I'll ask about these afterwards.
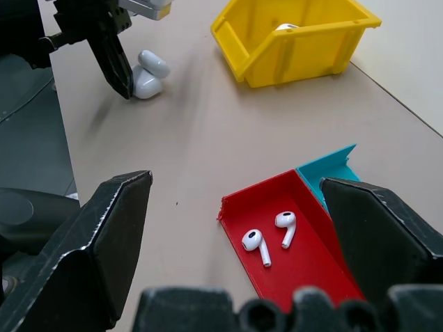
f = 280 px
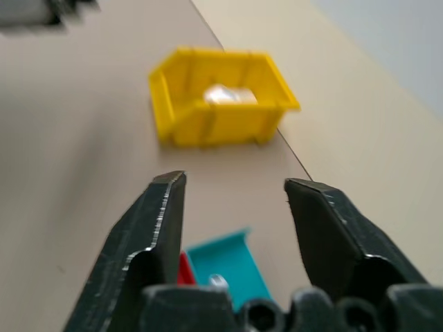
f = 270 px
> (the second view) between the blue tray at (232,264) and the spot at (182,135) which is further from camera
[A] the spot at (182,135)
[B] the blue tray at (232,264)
A
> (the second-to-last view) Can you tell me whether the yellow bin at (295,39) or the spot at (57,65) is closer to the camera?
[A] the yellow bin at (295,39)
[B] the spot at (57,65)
A
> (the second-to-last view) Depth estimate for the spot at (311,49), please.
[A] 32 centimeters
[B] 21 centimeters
A
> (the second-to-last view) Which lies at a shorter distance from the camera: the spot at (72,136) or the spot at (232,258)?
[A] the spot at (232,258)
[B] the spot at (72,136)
A
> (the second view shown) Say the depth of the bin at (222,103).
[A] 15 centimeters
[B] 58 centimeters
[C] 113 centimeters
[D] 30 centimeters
D
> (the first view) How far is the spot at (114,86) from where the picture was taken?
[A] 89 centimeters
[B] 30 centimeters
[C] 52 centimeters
B
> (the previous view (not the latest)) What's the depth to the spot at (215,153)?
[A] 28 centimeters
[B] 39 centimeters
A
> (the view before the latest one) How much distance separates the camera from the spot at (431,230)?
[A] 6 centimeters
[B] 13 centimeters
A
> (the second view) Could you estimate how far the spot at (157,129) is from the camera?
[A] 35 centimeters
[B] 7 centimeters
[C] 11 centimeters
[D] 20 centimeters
A
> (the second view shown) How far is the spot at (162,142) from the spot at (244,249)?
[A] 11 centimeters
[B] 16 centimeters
B
